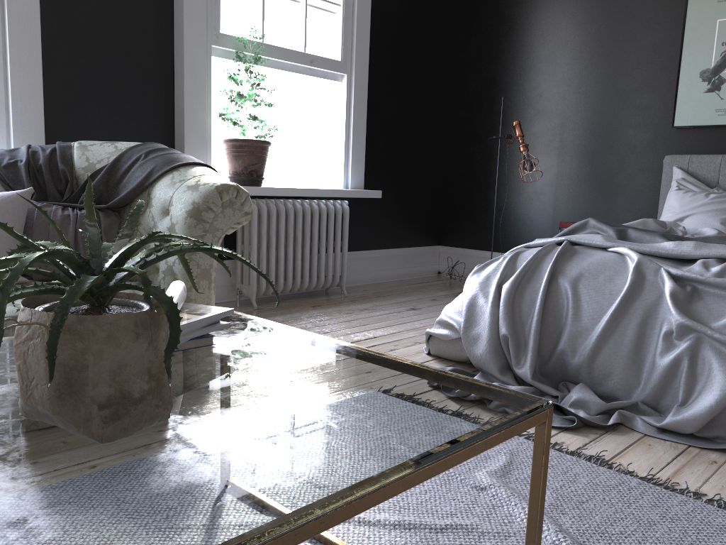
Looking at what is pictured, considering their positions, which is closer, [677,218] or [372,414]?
[372,414]

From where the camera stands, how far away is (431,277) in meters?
6.76

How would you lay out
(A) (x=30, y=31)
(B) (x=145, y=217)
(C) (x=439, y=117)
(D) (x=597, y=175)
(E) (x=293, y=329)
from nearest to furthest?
1. (E) (x=293, y=329)
2. (B) (x=145, y=217)
3. (A) (x=30, y=31)
4. (D) (x=597, y=175)
5. (C) (x=439, y=117)

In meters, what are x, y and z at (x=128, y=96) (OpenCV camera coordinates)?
(-1.58, -1.27, 4.23)

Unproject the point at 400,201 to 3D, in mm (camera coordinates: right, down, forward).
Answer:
(386, -853, 6397)

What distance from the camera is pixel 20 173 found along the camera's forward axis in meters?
3.15

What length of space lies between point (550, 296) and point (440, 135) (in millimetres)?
4004

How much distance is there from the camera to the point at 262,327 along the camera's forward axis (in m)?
1.69

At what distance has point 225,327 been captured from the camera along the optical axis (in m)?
1.52

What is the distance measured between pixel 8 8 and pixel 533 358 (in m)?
3.42

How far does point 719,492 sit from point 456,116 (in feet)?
17.1

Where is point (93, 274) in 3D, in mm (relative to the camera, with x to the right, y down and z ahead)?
(-419, -17, 978)

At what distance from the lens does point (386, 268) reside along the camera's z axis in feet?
20.8

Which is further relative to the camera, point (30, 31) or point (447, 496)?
point (30, 31)

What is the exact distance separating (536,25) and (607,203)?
1841 mm

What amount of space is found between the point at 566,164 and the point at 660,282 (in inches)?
130

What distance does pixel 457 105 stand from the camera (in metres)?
6.65

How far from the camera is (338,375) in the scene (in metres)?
1.30

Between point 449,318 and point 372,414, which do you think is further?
point 449,318

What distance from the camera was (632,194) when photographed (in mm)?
5477

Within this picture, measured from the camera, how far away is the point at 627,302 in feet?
9.30

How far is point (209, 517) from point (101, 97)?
399 cm

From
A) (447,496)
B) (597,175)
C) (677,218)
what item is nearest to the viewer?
(447,496)
